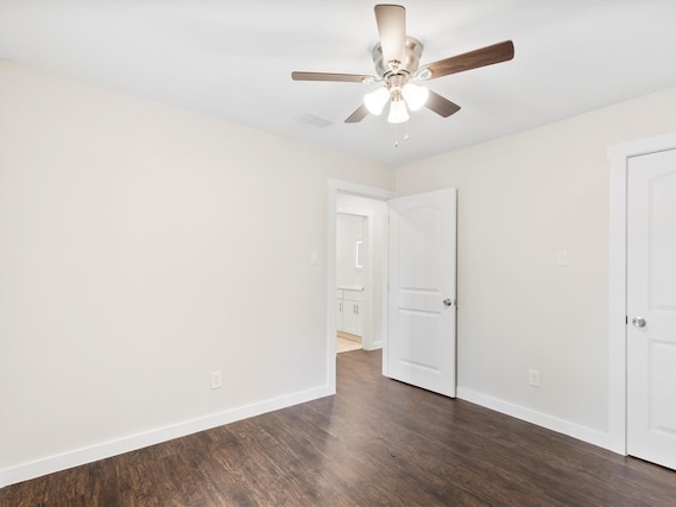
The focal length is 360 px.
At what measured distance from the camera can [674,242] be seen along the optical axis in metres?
2.35

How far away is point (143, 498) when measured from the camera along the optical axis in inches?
78.1

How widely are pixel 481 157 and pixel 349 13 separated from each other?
2.22 m

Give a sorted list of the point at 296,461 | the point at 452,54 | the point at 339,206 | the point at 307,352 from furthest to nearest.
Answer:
the point at 339,206, the point at 307,352, the point at 296,461, the point at 452,54

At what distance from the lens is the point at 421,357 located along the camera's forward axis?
12.5ft

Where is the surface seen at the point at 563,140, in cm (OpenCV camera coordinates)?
(179, -89, 286)

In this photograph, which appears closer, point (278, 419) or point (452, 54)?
point (452, 54)

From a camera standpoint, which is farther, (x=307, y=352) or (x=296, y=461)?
(x=307, y=352)

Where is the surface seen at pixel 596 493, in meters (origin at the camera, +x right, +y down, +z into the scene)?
(1.48, 1.38, 2.07)

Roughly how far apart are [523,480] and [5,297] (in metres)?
3.24

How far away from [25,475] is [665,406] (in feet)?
13.1

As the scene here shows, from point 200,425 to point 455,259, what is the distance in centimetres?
271

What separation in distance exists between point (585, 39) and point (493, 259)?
1891 mm

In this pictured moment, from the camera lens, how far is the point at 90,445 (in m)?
2.31

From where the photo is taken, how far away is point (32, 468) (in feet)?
6.95

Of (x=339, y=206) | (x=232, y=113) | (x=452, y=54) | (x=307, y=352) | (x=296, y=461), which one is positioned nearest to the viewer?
(x=452, y=54)

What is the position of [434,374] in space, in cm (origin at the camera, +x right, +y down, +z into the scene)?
(98, 124, 368)

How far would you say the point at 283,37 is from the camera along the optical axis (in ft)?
6.06

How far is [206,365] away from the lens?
2.82 metres

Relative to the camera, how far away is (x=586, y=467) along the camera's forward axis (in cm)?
234

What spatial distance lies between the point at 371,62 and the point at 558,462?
2.81 meters

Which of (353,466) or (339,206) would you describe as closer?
(353,466)

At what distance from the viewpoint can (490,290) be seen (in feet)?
11.0
